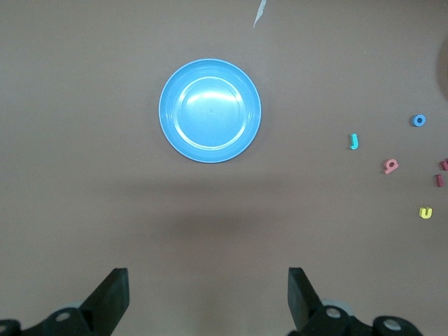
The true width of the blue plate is 19.6 cm.
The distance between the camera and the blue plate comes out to 53.8 cm.
